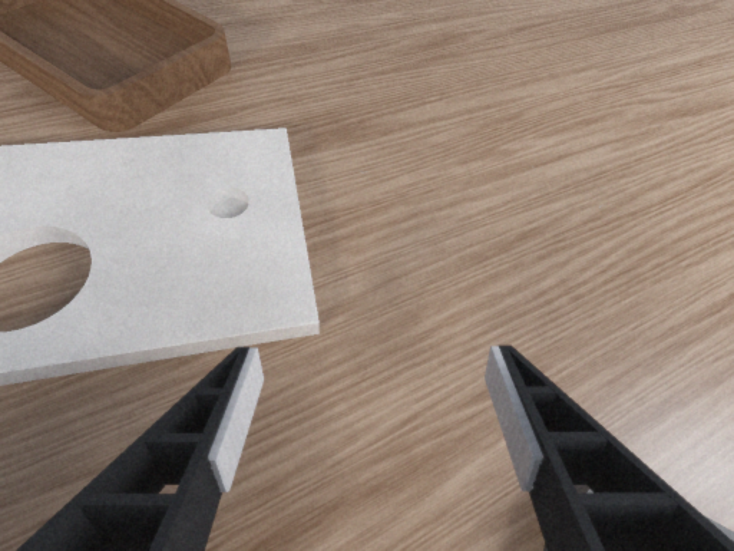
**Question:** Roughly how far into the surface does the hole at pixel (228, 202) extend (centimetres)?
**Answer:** 0.7

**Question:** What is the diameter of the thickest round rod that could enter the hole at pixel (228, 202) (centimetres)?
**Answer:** 1.8

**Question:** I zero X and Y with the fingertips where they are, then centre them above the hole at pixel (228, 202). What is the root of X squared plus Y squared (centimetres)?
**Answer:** 10.3

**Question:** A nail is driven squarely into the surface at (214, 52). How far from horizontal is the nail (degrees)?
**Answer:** 1

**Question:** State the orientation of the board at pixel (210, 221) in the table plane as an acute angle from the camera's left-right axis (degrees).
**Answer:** 12

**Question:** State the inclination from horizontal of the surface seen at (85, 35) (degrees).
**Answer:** 0

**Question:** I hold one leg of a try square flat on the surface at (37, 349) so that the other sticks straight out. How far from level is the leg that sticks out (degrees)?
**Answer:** 90

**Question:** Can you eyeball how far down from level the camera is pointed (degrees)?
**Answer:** 58

